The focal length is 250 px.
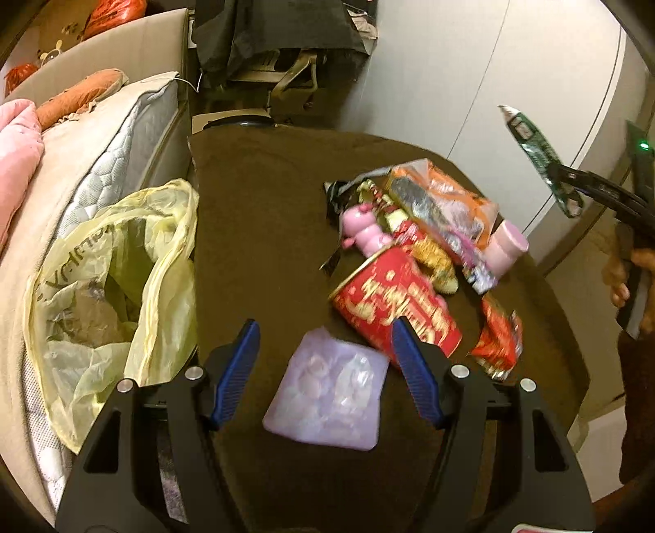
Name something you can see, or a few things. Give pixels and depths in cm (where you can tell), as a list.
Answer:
- pink toy (364, 230): 22.5 cm
- yellow bag (115, 295): 22.7 cm
- red wrapper (497, 336): 18.4 cm
- pink cup (507, 245): 24.0 cm
- red can (392, 304): 14.6 cm
- bed (102, 139)

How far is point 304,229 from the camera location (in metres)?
0.24

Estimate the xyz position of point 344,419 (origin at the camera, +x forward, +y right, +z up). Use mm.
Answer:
(131, 12, -96)

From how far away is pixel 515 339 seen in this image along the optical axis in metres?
0.18

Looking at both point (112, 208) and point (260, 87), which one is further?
point (260, 87)

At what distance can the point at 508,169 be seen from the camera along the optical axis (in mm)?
523

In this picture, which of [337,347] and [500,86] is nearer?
[337,347]

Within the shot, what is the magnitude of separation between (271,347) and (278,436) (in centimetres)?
6.2

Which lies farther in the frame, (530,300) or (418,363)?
(530,300)

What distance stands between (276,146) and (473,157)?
636 millimetres

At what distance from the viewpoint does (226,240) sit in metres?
0.21

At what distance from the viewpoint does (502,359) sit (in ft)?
0.57

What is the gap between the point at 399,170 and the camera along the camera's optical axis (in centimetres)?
26.8

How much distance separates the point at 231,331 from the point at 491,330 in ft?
0.74

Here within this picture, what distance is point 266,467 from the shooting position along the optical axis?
0.11 m

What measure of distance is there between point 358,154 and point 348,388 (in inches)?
13.63

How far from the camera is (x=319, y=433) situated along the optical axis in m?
0.12

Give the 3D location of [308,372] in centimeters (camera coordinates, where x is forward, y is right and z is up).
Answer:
(14.6, -1.0, -6.9)
